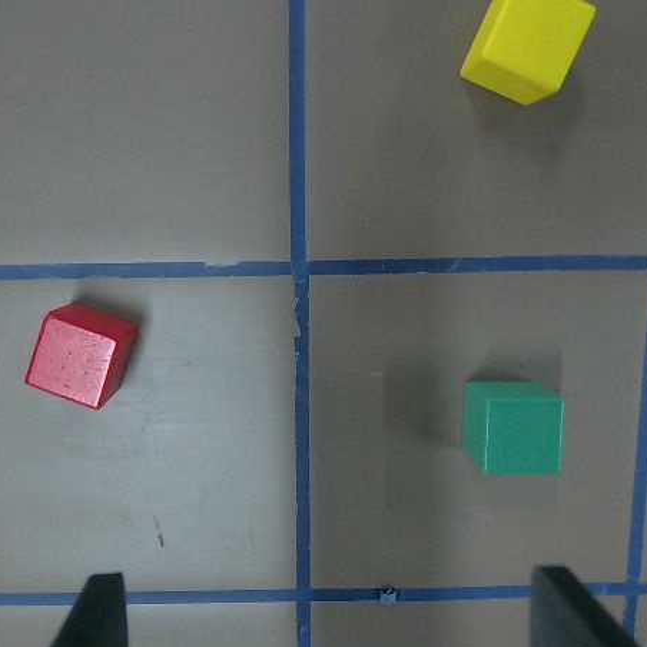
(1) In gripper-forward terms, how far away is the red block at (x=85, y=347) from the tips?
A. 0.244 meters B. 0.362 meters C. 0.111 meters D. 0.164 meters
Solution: A
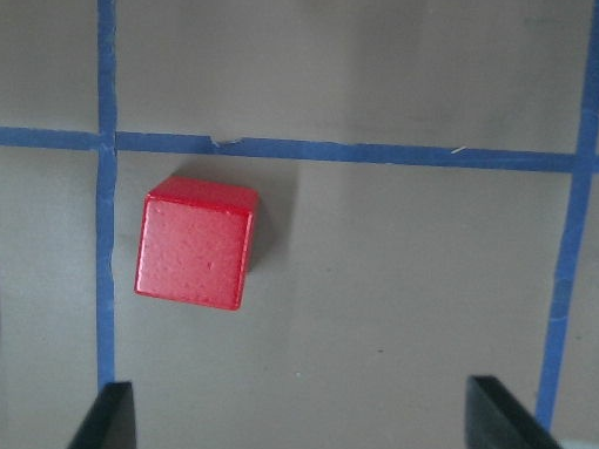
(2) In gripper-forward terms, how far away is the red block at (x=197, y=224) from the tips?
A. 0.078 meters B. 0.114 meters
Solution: A
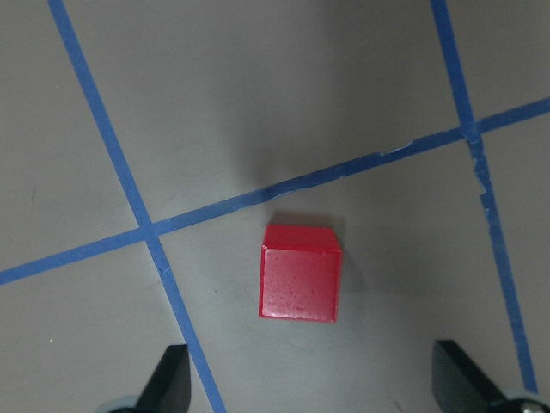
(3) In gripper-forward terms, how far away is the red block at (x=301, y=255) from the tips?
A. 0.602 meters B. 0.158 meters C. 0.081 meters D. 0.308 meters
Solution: C
